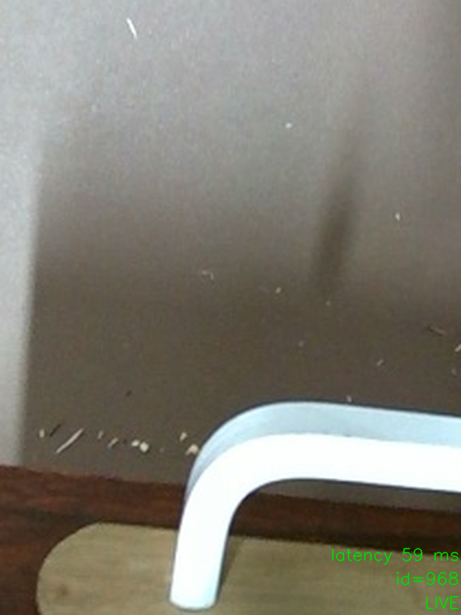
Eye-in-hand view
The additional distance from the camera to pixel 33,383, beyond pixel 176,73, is 1.5 inches.
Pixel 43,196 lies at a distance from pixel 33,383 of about 2.5 inches.
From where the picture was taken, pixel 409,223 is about 10.8 inches away.
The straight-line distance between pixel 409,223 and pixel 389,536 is 5.0 inches.
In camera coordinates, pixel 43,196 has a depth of 10.8 inches.
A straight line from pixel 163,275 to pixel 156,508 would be 4.5 inches long.
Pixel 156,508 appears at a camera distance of 7.1 inches.
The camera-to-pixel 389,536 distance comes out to 6.8 inches.
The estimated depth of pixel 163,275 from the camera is 11.1 inches.
